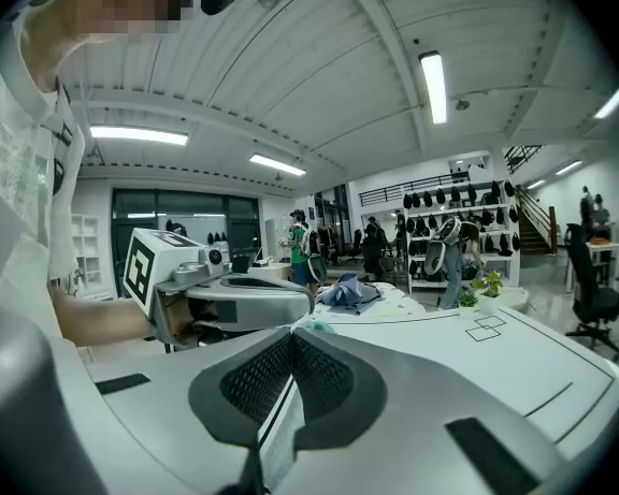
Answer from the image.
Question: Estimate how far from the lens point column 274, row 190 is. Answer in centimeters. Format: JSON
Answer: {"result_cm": 432.2}

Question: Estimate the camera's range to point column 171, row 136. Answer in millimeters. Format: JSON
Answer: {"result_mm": 1275}

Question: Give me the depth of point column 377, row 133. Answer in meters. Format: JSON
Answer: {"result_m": 2.358}

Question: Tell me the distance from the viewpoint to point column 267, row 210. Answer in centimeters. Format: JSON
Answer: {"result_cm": 423.6}

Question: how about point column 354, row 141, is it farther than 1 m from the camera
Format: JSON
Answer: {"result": true}

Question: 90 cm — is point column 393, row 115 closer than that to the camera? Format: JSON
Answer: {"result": false}

